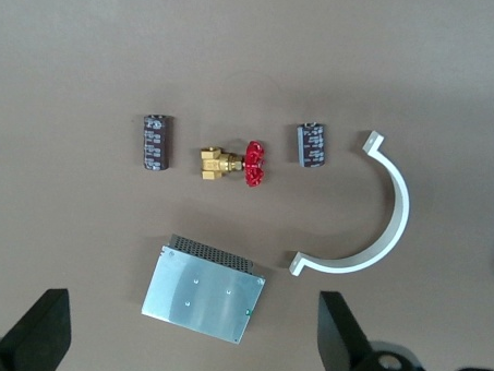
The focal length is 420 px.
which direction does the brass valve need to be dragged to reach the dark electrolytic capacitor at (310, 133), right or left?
right
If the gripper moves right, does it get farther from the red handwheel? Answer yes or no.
no
